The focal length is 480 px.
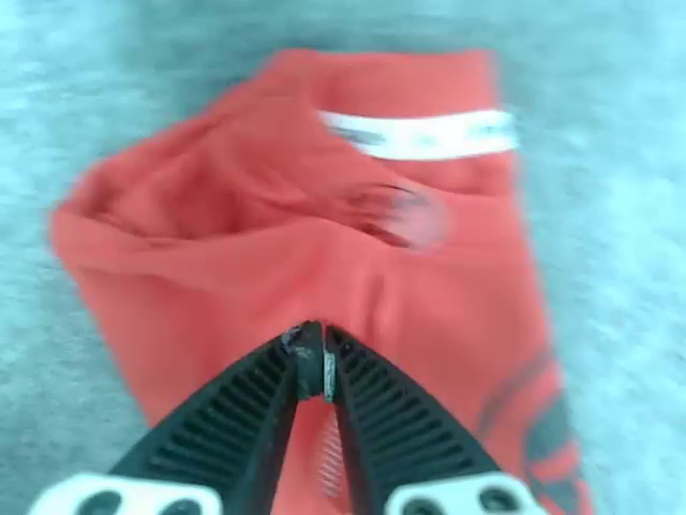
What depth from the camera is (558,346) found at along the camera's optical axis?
0.169m

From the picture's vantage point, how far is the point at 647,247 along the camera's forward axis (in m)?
0.166

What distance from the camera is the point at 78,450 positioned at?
15.2cm

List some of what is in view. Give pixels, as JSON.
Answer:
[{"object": "white label", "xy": [423, 133]}]

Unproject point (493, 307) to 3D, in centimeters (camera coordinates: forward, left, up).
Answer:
(14.9, -4.3, -1.5)

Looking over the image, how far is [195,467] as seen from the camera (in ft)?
0.269

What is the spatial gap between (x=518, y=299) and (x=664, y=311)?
64 millimetres

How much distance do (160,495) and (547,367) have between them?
130 mm

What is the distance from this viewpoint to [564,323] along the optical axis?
0.167m

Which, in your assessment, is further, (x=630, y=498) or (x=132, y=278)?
(x=630, y=498)

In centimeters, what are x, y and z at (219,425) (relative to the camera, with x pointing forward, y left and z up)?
(9.2, 2.6, -3.2)

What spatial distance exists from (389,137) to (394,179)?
1.1 cm

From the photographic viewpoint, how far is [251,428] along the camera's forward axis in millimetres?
93

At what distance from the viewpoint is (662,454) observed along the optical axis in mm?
187

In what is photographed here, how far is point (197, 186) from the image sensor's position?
128 mm

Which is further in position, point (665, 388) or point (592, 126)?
point (665, 388)

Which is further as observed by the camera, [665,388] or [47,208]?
[665,388]

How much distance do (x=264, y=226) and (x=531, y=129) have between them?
0.087 m
